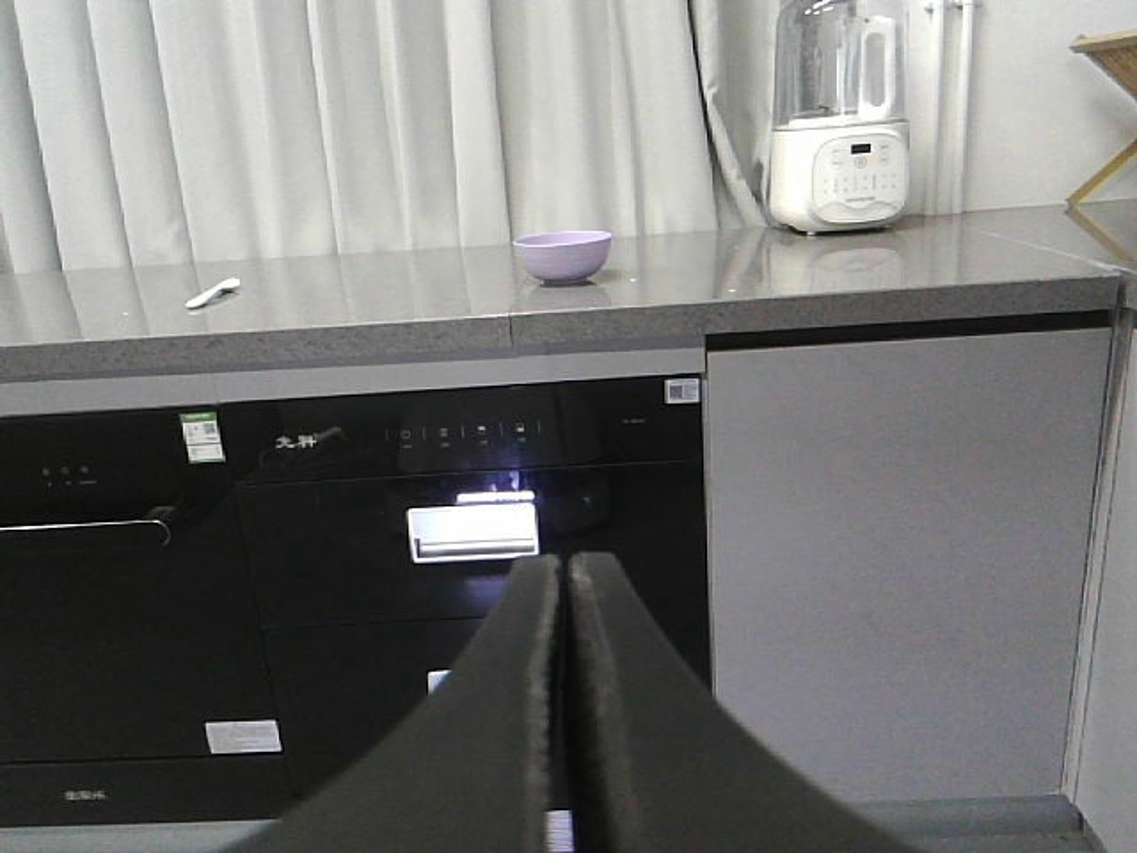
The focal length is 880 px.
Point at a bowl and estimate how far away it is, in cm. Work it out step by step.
Position in the image: (558, 256)
Endpoints: (519, 256), (606, 256)
Apparent size = 606 - 519 = 87 px
Real size ≈ 11.4 cm
Depth = focal length × real size / apparent size = 880 × 11.4 / 87 = 115.3 cm
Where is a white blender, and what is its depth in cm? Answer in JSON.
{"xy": [839, 141], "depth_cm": 136.0}
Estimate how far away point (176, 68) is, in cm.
155.7
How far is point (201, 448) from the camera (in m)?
1.102
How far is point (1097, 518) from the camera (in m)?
1.084
